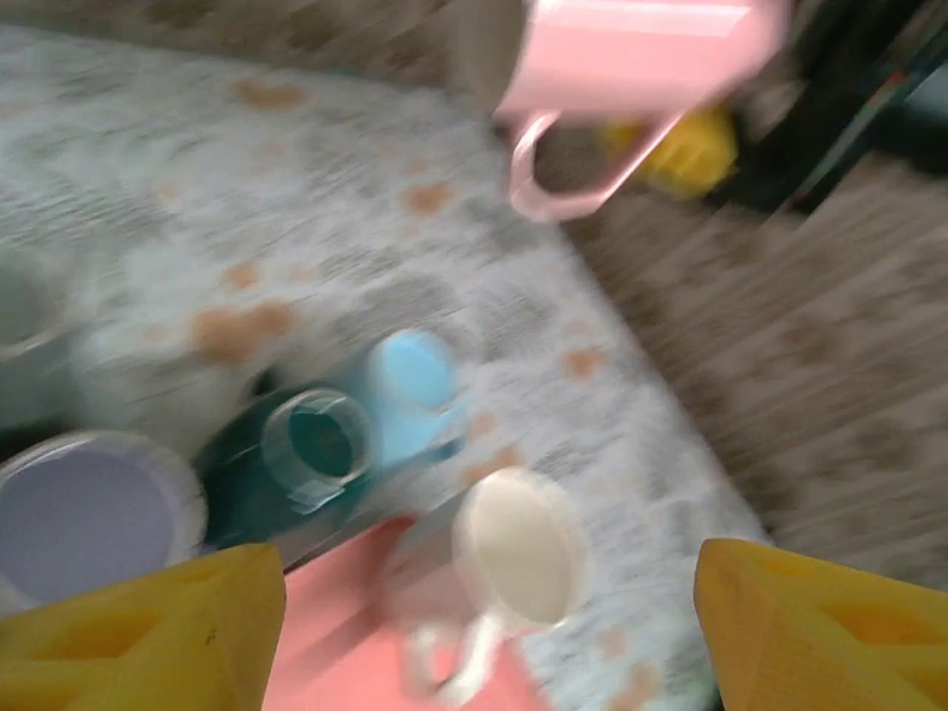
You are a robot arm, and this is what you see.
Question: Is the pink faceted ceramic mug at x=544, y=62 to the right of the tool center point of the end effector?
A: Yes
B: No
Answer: A

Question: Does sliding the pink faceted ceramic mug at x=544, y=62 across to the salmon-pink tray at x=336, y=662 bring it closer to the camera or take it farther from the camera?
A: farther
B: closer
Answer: A

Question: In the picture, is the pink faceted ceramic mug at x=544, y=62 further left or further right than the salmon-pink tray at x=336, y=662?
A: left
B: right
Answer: B

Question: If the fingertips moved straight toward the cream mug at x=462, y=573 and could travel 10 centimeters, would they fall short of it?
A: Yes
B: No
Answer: A

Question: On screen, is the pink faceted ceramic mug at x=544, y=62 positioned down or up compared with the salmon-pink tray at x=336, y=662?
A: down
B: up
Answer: B

